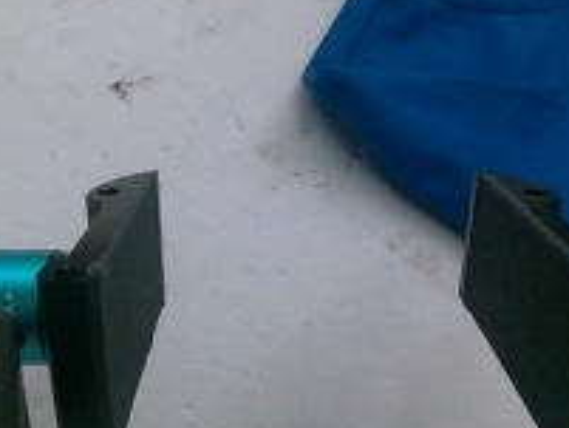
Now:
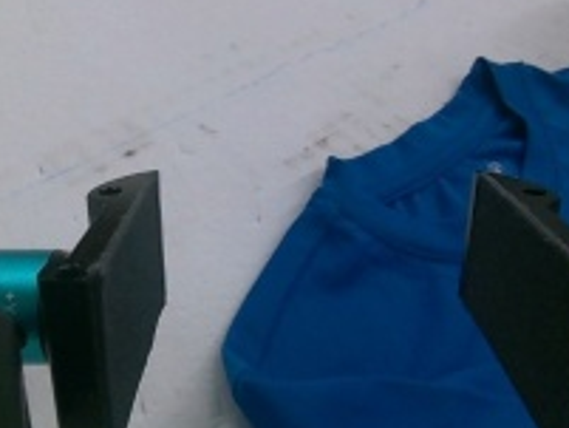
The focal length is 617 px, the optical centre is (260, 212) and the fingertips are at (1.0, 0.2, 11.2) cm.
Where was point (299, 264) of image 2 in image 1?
[363, 20]
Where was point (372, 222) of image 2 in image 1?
out of view
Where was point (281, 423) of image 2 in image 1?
[370, 107]
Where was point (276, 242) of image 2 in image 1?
[339, 12]
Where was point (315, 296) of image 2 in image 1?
[381, 43]
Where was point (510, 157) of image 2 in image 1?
out of view
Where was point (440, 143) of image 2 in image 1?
out of view
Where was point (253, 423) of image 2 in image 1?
[341, 119]
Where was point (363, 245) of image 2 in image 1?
[420, 0]
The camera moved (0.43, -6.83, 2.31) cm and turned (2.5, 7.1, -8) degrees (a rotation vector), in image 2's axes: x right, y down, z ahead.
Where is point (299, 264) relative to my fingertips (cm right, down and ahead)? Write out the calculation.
In image 1: (363, 20)
Lens distortion: small
Without the rotation = (363, 20) rotated by (-2.5, -7.1, 8) degrees = (308, 62)
Disparity in y = 62 - 264 = -202 px
Pixels from centre = 62 - 212 = -150 px
Depth = (focal length × move down - pixels from centre × move ahead) / disparity = (617 × (-6.83) - (-150) × 2.31) / (-202) = (-4214.11 - (-346.5)) / (-202) = -3867.61 / (-202) = 19.1 cm
Right of the camera = (x - centre x) × depth / focal length = (299 - 260) × 19.1 / 617 = 1.2 cm
Down from the camera = (y - centre y) × depth / focal length = (264 - 212) × 19.1 / 617 = 1.6 cm
Offset = (right, down, depth) - fingertips = (1.2, 1.6, 19.1) - (1.0, 0.2, 11.2) = (0.2, 1.4, 7.9) cm
Between the fingers? no
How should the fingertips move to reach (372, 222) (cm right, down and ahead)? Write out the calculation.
In image 1: out of view, so can't triangulate
Depth by eye ≈ 20.6 cm
Right of the camera = (x - centre x) × depth / focal length = (372 - 260) × 20.6 / 617 = 3.7 cm
Down from the camera = (y - centre y) × depth / focal length = (222 - 212) × 20.6 / 617 = 0.3 cm
Offset = (right, down, depth) - fingertips = (3.7, 0.3, 20.6) - (1.0, 0.2, 11.2) = (2.7, 0.1, 9.4) cm
Between the fingers? no
